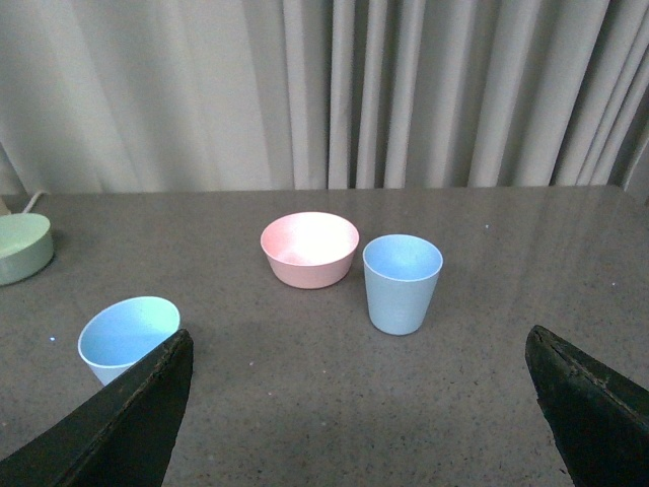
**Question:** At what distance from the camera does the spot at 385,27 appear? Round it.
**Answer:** 23 inches

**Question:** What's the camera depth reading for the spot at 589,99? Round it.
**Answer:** 24 inches

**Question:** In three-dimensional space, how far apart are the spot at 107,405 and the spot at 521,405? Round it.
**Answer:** 14 inches

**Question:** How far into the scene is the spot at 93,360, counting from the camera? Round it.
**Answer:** 13 inches

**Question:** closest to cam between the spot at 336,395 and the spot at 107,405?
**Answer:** the spot at 107,405

